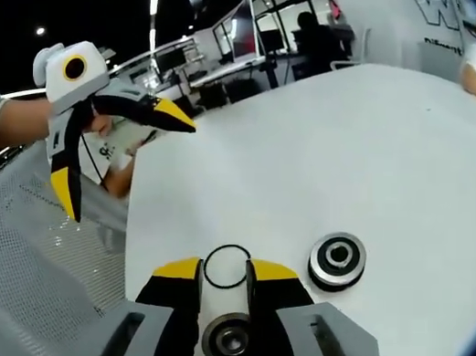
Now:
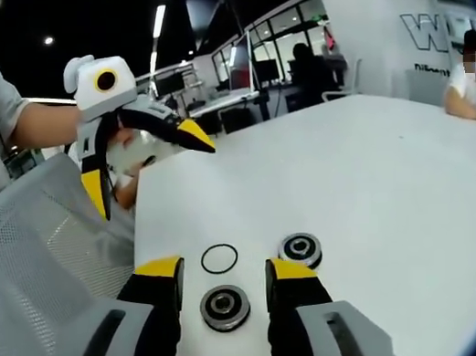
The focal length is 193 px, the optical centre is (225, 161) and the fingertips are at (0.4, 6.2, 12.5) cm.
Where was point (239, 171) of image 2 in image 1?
[247, 146]
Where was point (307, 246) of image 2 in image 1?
[349, 254]
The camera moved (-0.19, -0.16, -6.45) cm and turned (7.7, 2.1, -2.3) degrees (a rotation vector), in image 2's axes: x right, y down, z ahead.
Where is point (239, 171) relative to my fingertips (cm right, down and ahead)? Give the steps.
In image 1: (247, 146)
Lens distortion: small
With the camera's turn undone = (247, 146) rotated by (-7.7, -2.1, 2.3) degrees = (240, 173)
Disparity in y = 173 − 171 = 2 px, too small to triangulate
Depth by eye ≈ 37.2 cm
Right of the camera ≈ 2.8 cm
Down from the camera ≈ 1.8 cm
From the fingertips = (right, down, depth) − fingertips = (2.8, 1.8, 37.2) − (0.4, 6.2, 12.5) = (2.4, -4.4, 24.7) cm
Between the fingers? no
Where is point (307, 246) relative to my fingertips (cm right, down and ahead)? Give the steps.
In image 1: (349, 254)
Lens distortion: too large to triangulate
Depth by eye ≈ 15.5 cm
Right of the camera ≈ 7.6 cm
Down from the camera ≈ 7.8 cm
From the fingertips = (right, down, depth) − fingertips = (7.6, 7.8, 15.5) − (0.4, 6.2, 12.5) = (7.2, 1.6, 3.0) cm
Between the fingers? no
